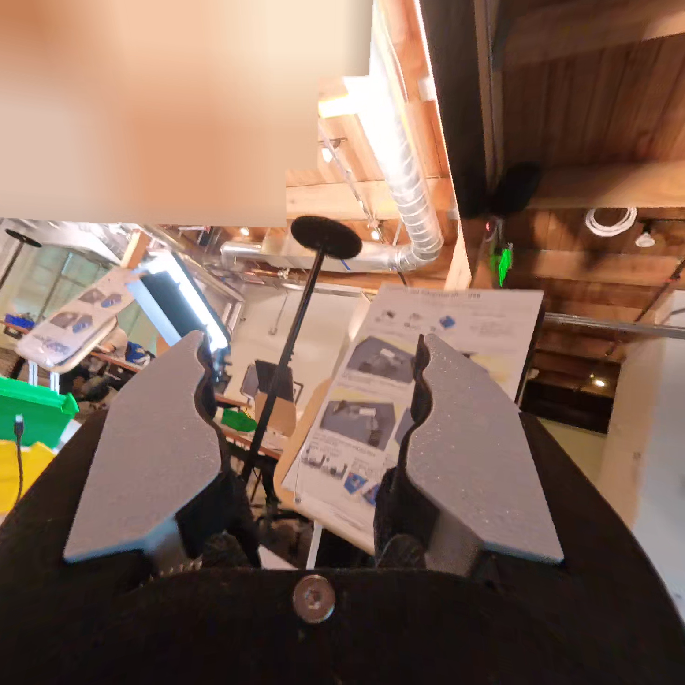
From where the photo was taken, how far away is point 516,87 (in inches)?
100.23

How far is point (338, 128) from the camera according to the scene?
3273 mm

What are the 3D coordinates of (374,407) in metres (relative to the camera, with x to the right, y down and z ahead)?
(0.047, 0.107, 0.578)

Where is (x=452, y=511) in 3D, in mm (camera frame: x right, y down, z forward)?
(20, 31, 66)

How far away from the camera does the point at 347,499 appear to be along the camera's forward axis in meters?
0.506

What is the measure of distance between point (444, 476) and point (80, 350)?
3.980 feet

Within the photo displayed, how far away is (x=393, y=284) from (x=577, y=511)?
665mm

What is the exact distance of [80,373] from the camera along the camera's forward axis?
3994 mm

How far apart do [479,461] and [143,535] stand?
6.7 centimetres

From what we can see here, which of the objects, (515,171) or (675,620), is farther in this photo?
(515,171)

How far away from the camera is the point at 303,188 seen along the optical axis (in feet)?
13.799

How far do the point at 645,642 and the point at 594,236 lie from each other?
14.746 ft

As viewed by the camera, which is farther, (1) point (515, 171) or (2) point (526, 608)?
(1) point (515, 171)

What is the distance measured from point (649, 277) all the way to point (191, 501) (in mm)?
4708

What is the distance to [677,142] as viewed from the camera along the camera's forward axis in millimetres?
2634

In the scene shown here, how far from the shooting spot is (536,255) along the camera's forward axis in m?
4.136

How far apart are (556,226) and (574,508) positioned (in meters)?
4.348

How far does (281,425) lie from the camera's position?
2138mm

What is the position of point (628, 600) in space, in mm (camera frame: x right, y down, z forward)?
(43, 39, 57)

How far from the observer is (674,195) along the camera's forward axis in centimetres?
267.9
